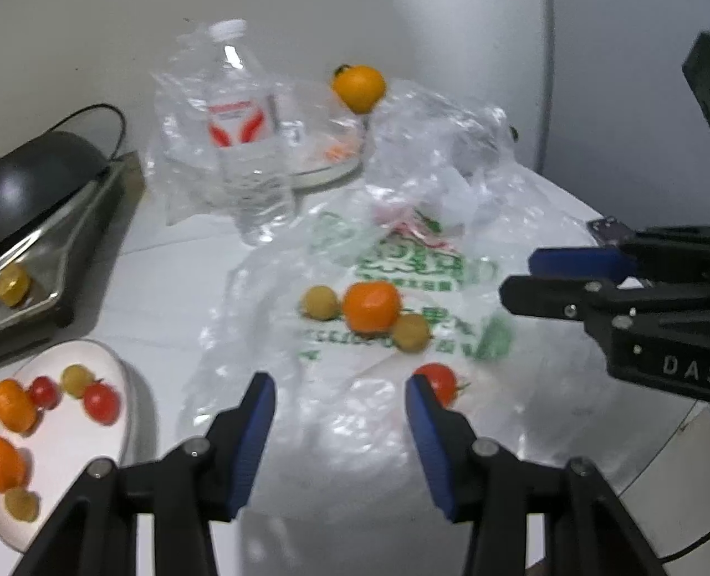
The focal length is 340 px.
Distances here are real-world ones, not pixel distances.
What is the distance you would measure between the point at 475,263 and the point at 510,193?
0.083 meters

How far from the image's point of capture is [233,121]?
0.252 m

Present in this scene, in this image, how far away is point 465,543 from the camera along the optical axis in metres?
0.127

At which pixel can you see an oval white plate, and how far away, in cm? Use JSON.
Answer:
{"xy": [118, 378], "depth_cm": 18.0}

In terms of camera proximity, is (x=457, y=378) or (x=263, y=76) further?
(x=263, y=76)

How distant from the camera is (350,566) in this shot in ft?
0.401

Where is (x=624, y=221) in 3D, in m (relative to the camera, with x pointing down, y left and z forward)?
(-0.123, -0.486, 0.460)

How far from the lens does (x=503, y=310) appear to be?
244 mm

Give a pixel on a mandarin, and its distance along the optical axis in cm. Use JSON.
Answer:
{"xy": [372, 307], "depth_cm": 21.7}

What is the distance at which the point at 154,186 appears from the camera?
13.94 inches

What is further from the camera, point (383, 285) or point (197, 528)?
point (383, 285)

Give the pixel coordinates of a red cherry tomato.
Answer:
(438, 382)

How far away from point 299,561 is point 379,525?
45mm

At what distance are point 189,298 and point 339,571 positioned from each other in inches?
9.82

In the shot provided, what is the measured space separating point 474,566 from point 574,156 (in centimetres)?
68.4

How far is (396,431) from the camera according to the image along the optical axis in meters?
0.180

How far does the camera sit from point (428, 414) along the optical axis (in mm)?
89

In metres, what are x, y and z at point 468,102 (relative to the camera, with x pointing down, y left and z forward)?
(-0.178, -0.110, 0.279)

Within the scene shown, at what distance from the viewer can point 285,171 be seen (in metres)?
0.313

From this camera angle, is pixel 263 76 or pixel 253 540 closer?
pixel 253 540
